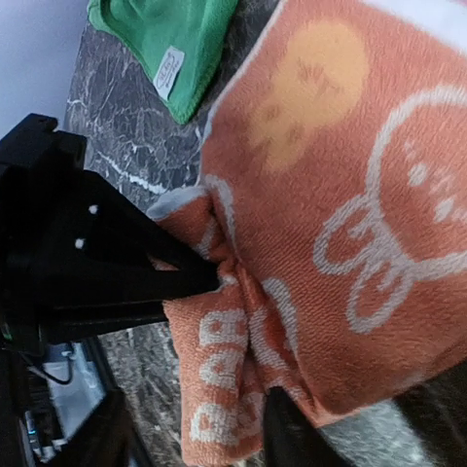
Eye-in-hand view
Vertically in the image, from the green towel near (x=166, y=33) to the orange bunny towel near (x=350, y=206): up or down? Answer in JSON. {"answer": "down"}
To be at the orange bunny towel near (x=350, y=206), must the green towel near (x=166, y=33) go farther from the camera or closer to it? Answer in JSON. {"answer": "closer"}
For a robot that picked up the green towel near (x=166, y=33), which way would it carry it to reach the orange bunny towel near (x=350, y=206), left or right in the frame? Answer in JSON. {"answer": "right"}
